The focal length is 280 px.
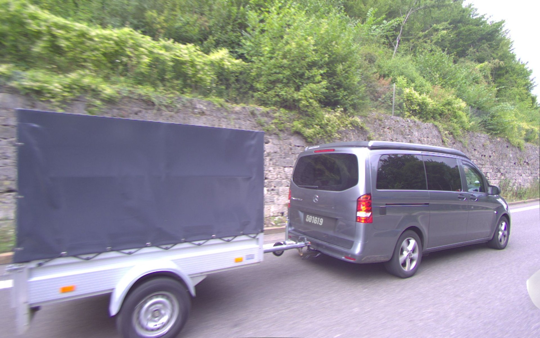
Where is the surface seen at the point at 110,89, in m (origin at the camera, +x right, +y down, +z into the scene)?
(-3.62, -1.75, 6.18)

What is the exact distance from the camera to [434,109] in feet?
47.5

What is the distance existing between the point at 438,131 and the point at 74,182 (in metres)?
15.5

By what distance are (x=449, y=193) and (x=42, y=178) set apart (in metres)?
5.44

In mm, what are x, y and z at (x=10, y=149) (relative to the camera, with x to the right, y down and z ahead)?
(-1873, -147, 1982)

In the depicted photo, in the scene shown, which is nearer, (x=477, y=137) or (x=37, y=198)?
(x=37, y=198)

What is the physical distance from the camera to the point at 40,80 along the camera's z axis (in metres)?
5.69

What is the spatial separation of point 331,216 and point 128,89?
229 inches

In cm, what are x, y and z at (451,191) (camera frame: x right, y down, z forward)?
(306, 34, 471)

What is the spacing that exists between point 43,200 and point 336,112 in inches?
361

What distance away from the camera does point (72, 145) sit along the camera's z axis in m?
2.15

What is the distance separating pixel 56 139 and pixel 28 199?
45 cm

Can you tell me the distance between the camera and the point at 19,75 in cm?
552

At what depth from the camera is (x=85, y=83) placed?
6.10 m

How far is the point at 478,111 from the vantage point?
18.9 m

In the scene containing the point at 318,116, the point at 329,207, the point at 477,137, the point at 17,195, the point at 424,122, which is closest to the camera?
the point at 17,195

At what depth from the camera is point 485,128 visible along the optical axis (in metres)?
18.4

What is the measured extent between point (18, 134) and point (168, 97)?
533cm

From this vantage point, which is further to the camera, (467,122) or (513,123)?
(513,123)

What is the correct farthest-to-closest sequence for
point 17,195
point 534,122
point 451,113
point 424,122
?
point 534,122
point 451,113
point 424,122
point 17,195

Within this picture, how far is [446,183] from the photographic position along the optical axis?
472 cm

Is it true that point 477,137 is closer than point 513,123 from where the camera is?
Yes

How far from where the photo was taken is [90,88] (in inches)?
243
